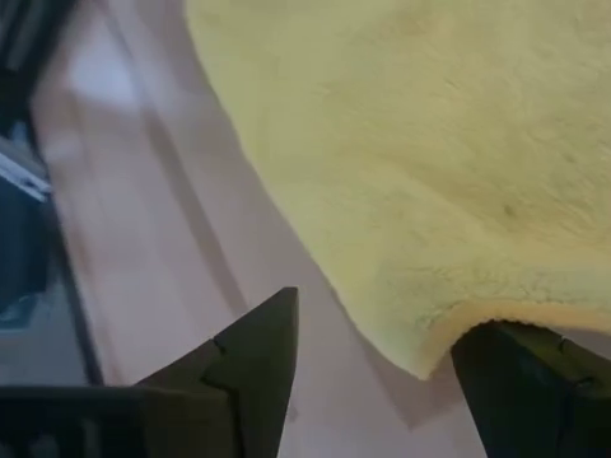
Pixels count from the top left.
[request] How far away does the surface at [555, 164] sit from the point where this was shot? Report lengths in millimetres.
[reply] 116 mm.
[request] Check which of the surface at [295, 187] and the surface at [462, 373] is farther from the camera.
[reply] The surface at [295, 187].
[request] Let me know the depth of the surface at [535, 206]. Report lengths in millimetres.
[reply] 118 mm.
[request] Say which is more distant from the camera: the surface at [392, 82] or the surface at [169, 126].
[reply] The surface at [169, 126].
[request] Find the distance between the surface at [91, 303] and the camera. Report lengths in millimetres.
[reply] 298 mm.
